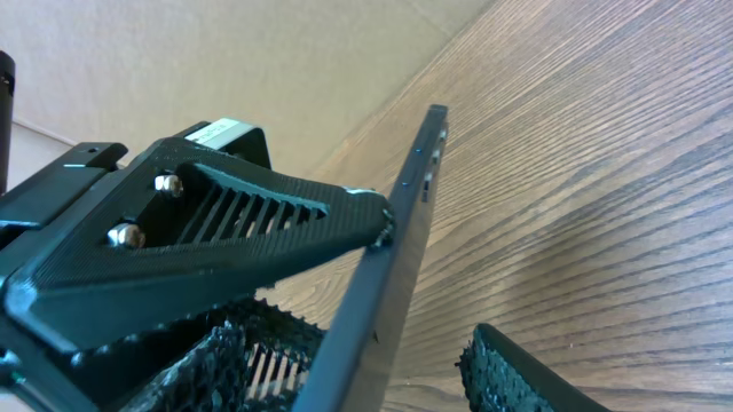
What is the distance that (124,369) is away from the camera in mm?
106

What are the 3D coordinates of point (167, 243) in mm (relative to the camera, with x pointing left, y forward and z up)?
(52, 98, -10)

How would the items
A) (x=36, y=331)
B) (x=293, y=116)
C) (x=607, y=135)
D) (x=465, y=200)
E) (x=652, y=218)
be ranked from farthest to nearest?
(x=293, y=116) → (x=465, y=200) → (x=607, y=135) → (x=652, y=218) → (x=36, y=331)

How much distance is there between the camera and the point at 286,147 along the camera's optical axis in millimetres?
664

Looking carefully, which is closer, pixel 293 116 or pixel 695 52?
pixel 695 52

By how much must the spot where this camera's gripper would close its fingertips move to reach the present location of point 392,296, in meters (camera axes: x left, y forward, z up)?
(-0.008, 0.000, 0.011)

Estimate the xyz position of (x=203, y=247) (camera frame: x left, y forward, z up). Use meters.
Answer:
(0.037, 0.085, -0.010)

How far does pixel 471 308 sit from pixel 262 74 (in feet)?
1.428

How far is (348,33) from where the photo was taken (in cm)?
46.6

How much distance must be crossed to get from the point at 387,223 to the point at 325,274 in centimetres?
41.2

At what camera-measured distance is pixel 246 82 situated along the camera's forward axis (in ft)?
1.812

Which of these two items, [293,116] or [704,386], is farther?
[293,116]

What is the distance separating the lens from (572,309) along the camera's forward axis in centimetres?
21.2

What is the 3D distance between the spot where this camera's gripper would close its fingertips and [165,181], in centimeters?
6.8

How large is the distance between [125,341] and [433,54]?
0.465 m

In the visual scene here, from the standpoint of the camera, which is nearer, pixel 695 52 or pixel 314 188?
pixel 314 188

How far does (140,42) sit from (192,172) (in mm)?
532

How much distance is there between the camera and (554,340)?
0.213 meters

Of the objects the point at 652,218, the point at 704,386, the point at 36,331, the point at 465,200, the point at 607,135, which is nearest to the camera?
the point at 36,331

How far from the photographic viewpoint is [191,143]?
117mm

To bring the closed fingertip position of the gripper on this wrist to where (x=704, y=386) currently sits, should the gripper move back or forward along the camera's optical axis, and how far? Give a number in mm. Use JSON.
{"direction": "forward", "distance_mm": 60}

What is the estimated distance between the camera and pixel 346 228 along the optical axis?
9.3cm

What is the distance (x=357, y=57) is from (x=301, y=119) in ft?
0.504

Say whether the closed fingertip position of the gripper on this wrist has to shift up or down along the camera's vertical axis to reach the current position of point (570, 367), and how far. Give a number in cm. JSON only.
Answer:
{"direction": "down", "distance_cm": 5.4}

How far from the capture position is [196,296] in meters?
0.083

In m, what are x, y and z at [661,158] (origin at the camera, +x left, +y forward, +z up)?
(-0.163, 0.202, 0.025)

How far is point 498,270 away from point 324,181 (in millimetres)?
413
